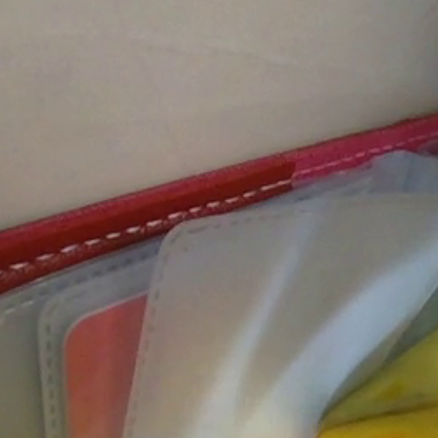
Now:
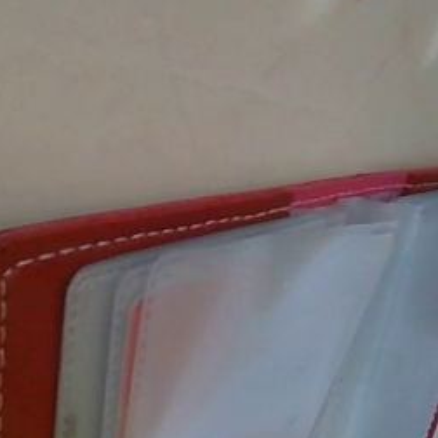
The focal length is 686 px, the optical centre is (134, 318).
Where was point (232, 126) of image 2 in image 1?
[220, 98]
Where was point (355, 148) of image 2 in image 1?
[399, 107]
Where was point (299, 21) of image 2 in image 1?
out of view
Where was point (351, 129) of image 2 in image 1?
[394, 85]
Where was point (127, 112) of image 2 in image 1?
[65, 96]
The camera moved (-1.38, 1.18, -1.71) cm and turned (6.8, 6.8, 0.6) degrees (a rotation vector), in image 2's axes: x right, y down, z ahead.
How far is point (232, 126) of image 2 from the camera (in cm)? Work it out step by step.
Same point in image 1: (220, 98)
Lens distortion: small
Corrected for the turn = (220, 98) rotated by (-6.8, -6.8, -0.6) degrees = (135, 186)
Parallax in x = 135 - 232 = -97 px
Pixels from centre = 135 - 134 = 1 px
Depth = (focal length * move right - pixels from centre * move ahead) / parallax = (686 * (-1.38) - 1 * (-1.71)) / (-97) = (-946.68 - (-1.71)) / (-97) = -944.97 / (-97) = 9.7 cm
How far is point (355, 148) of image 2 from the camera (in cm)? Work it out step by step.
Same point in image 1: (399, 107)
Lens distortion: small
Corrected for the turn = (399, 107) rotated by (-6.8, -6.8, -0.6) degrees = (301, 197)
Parallax in x = 301 - 355 = -54 px
Pixels from centre = 301 - 134 = 167 px
Depth = (focal length * move right - pixels from centre * move ahead) / parallax = (686 * (-1.38) - 167 * (-1.71)) / (-54) = (-946.68 - (-285.57)) / (-54) = -661.11 / (-54) = 12.2 cm
